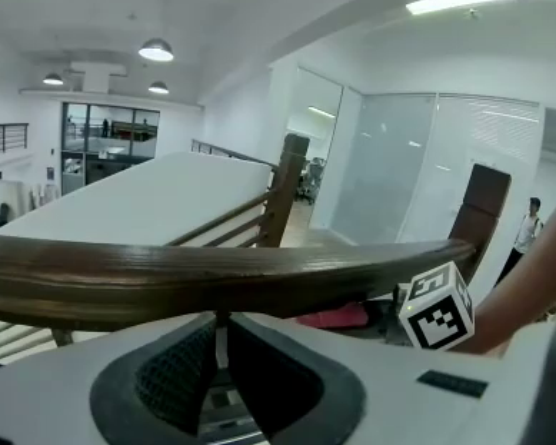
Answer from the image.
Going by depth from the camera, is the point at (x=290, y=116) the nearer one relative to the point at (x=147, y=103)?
Yes.
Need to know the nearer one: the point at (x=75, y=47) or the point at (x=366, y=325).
The point at (x=366, y=325).
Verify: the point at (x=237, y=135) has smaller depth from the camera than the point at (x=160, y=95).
Yes.
